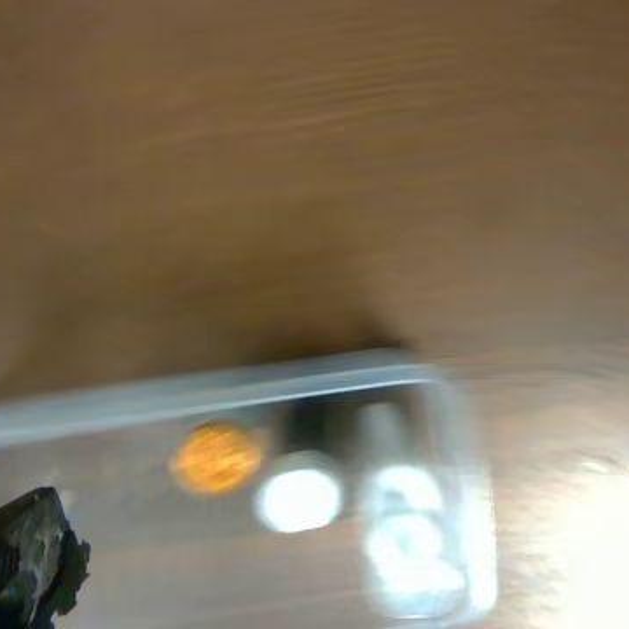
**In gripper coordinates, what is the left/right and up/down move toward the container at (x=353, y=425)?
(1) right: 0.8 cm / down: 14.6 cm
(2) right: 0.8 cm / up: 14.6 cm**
1

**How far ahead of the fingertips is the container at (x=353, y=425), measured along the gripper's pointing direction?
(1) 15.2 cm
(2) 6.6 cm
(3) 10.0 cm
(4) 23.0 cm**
4

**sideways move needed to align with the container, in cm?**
right: 0.8 cm

